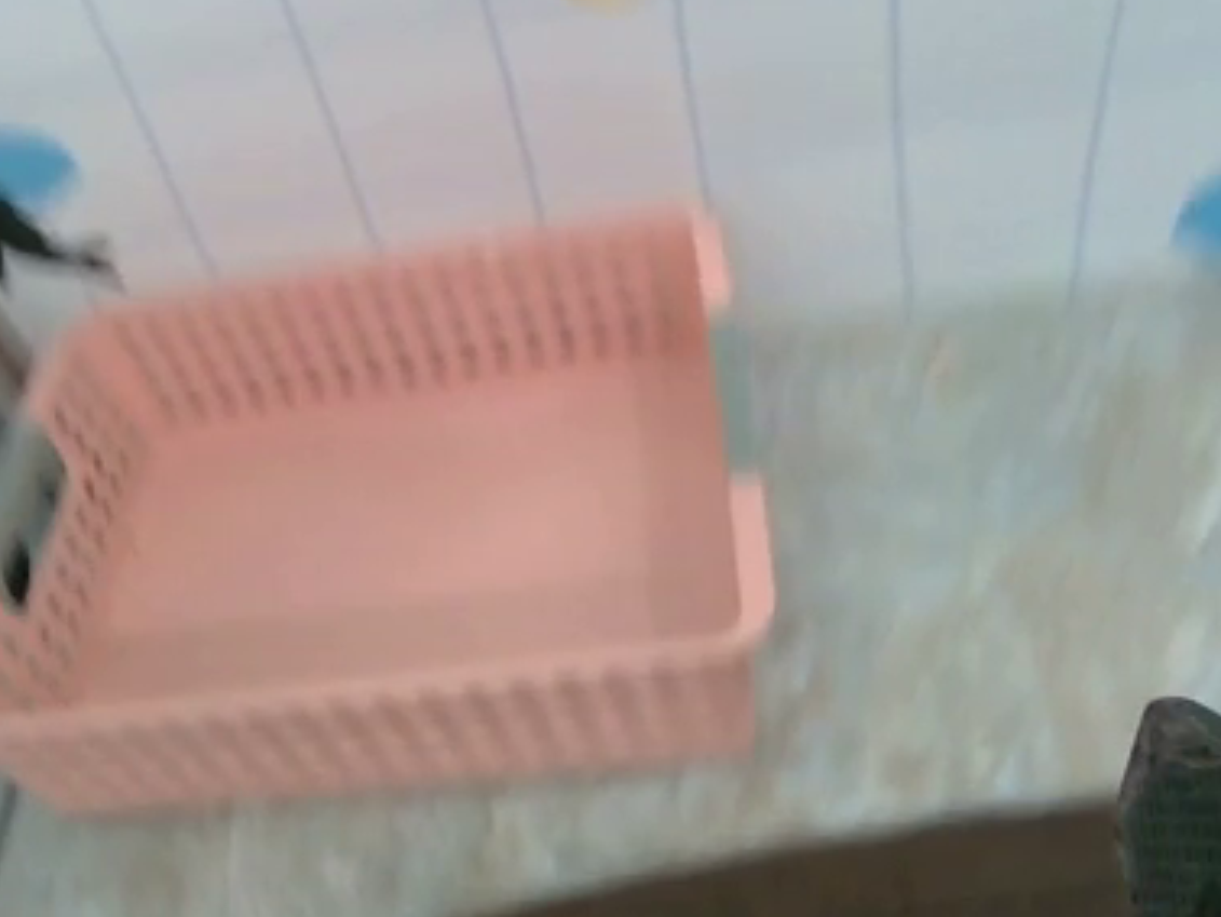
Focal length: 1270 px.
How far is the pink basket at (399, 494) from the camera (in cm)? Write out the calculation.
Real span ≈ 21.9 cm
Edges: (299, 267), (357, 792)
Apparent span = √((357 − 299)² + (792 − 267)²) = 528 px
Distance = focal length × real span / apparent span = 1270 × 21.9 / 528 = 52.7 cm
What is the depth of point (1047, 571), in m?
0.46
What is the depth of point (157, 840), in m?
0.47
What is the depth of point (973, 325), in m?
0.55
